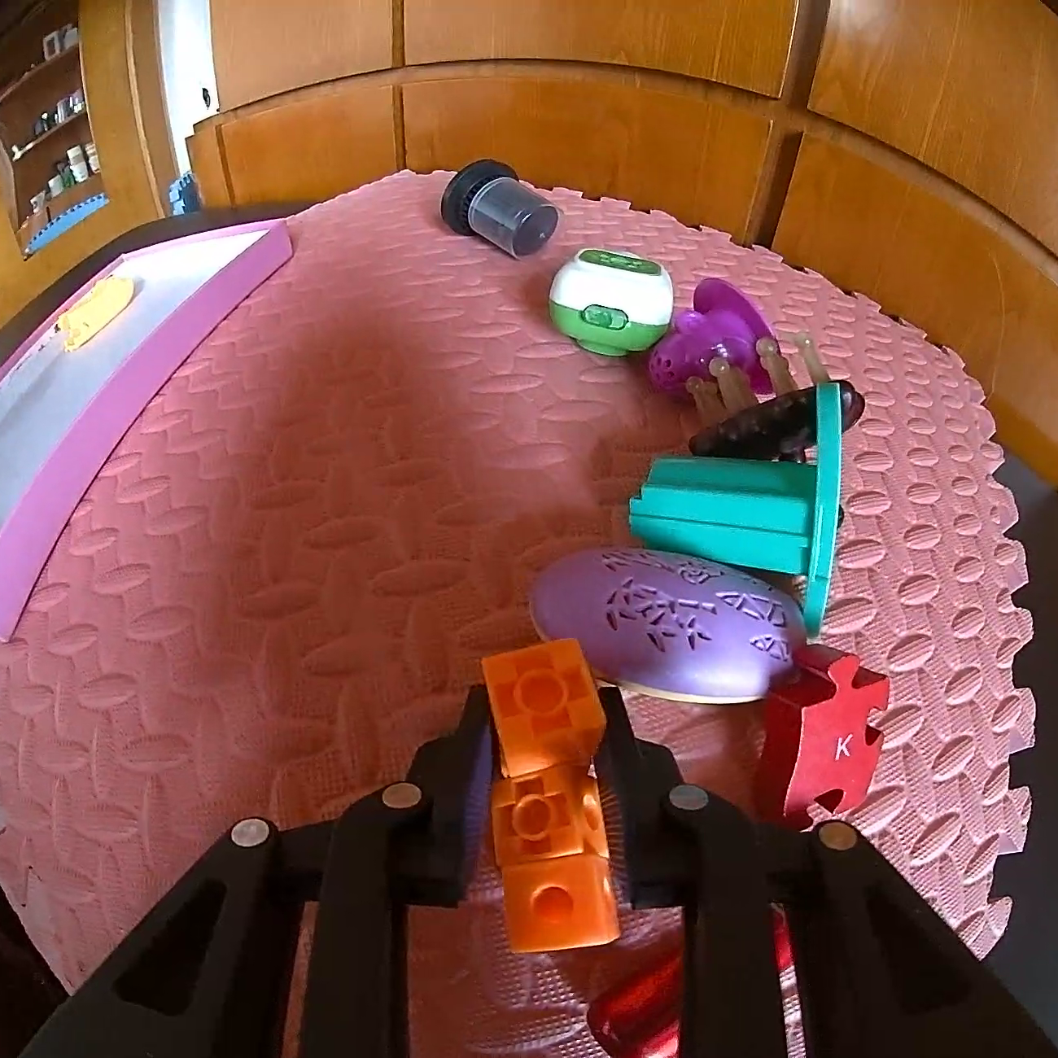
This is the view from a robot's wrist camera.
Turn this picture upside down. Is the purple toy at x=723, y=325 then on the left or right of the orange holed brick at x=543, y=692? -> left
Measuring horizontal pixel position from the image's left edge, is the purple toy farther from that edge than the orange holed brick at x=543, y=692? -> yes
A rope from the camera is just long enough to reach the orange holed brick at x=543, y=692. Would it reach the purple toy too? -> no
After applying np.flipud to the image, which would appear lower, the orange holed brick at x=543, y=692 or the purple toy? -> the purple toy
